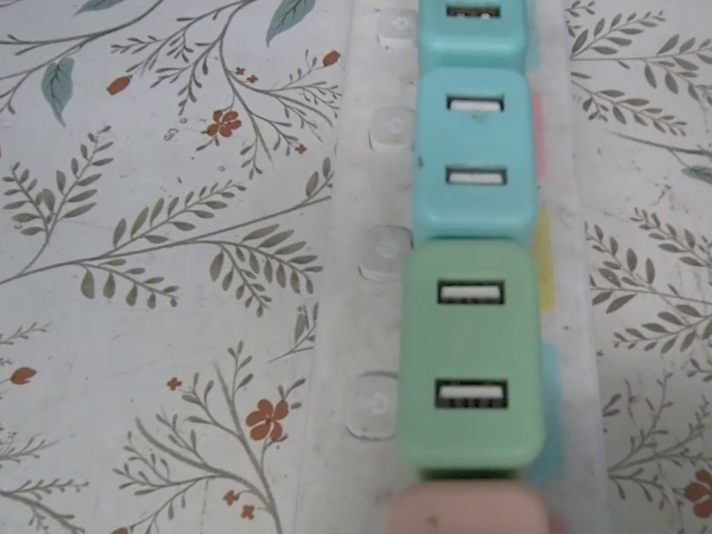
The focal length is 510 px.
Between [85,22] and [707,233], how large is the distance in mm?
268

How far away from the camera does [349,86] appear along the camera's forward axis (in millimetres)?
180

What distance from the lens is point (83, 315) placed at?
19.3 cm

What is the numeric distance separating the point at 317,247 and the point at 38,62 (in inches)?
5.70

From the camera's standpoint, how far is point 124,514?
0.528ft

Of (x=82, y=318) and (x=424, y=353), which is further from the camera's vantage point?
(x=82, y=318)

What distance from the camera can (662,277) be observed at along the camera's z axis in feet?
0.53

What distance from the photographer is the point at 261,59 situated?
23.4 centimetres

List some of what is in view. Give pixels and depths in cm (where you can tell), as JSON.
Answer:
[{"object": "white power strip", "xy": [581, 448]}, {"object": "pink plug", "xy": [469, 510], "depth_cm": 7.4}]

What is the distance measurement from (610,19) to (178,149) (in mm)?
188

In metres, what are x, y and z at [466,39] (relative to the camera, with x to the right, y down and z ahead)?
(0.026, -0.048, 0.118)

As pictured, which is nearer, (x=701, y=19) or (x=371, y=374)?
(x=371, y=374)

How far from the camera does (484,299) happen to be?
0.09 m

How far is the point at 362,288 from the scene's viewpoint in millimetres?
146

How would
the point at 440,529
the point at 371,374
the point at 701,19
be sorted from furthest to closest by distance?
the point at 701,19, the point at 371,374, the point at 440,529

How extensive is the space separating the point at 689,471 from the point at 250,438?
13.7cm

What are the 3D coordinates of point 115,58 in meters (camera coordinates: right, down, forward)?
(-0.094, -0.078, 0.246)

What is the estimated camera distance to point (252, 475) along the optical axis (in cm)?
15.9
